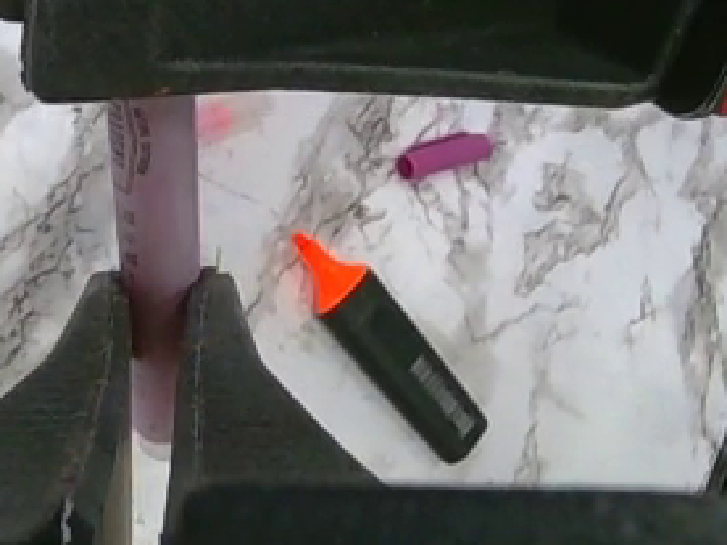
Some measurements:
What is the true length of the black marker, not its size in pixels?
approx. 97mm
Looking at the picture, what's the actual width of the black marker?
approx. 24mm
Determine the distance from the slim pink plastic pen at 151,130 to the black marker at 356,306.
approx. 252mm
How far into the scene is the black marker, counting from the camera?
approx. 361mm
